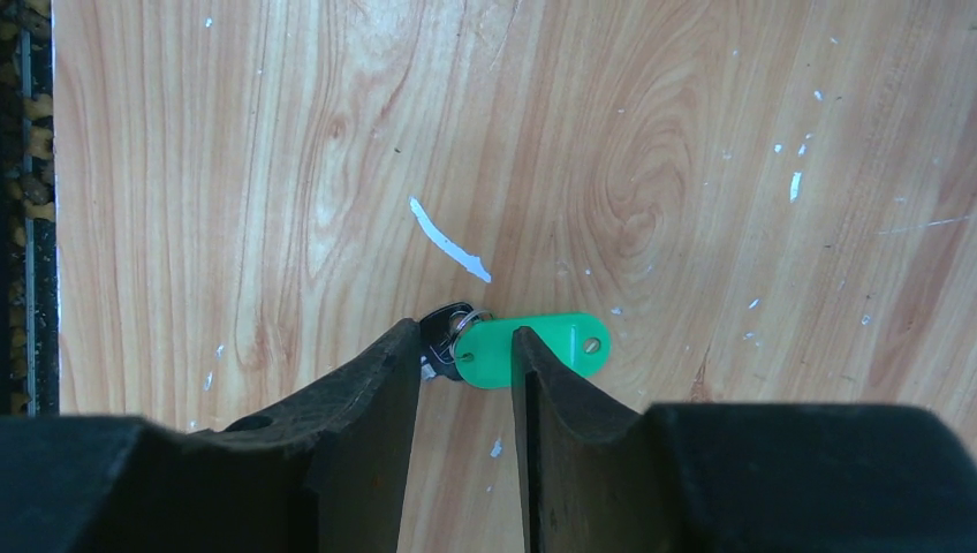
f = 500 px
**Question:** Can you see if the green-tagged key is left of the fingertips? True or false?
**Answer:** False

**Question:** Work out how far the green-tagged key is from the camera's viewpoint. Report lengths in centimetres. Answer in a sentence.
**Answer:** From the viewpoint of this photo, the green-tagged key is 15.4 centimetres away.

